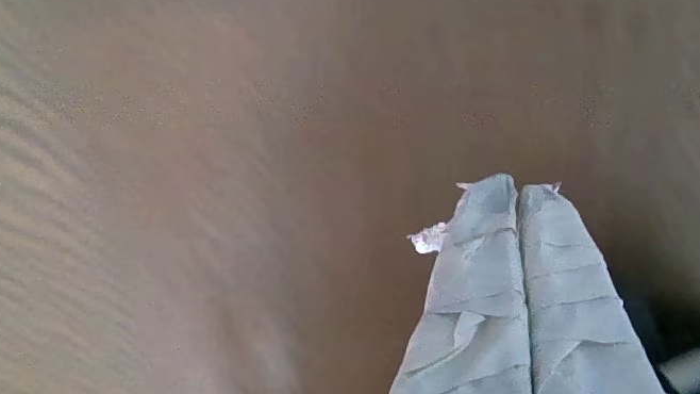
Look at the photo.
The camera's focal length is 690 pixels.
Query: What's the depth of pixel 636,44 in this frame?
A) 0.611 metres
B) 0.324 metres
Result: A)
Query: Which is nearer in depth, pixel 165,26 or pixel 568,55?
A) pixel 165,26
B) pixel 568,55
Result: A)
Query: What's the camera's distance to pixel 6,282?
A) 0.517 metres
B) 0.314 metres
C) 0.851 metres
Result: A)
